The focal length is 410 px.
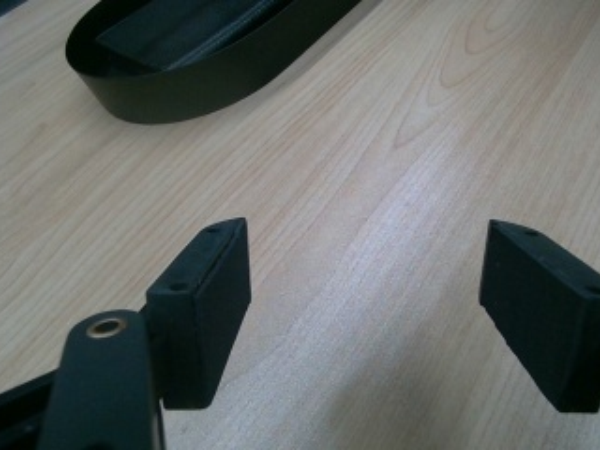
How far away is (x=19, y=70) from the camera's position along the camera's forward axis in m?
0.337

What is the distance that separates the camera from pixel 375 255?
0.498 feet

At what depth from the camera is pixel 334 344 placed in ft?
0.447

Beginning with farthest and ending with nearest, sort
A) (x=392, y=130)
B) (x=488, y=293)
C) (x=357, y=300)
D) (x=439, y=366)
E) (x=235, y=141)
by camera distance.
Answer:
(x=235, y=141)
(x=392, y=130)
(x=357, y=300)
(x=439, y=366)
(x=488, y=293)

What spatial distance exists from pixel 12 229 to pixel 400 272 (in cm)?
19.9

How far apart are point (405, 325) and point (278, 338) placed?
0.145 feet

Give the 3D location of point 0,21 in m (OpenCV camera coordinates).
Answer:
(-0.293, -0.200, 0.417)

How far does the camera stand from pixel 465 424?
11.2 centimetres

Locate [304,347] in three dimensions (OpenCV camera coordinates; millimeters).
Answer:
(2, 42, 138)

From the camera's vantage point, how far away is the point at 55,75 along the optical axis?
0.315 metres

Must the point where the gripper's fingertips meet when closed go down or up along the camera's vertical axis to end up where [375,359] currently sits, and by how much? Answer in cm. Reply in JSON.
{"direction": "down", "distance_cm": 3.7}

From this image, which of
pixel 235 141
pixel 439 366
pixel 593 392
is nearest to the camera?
pixel 593 392

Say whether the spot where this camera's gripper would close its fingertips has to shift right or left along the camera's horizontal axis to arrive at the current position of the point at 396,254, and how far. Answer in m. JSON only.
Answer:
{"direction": "right", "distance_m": 0.018}

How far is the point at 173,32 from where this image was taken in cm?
25.8

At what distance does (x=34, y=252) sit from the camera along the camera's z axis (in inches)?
7.99

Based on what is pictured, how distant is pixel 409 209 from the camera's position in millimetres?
160

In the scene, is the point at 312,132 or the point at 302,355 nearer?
the point at 302,355

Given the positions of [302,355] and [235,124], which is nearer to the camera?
[302,355]

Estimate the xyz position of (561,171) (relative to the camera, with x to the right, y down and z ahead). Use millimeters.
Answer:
(103, -21, 152)

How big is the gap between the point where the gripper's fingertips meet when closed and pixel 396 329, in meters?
0.038

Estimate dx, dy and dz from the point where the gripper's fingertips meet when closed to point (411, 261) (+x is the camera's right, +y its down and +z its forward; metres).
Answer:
(0.023, 0.007, 0.035)

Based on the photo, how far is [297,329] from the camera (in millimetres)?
143

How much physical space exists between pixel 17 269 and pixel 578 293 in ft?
0.735

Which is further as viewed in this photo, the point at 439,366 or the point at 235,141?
the point at 235,141

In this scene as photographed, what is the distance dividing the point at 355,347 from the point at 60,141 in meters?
0.226

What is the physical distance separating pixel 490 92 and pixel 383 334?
0.129 metres
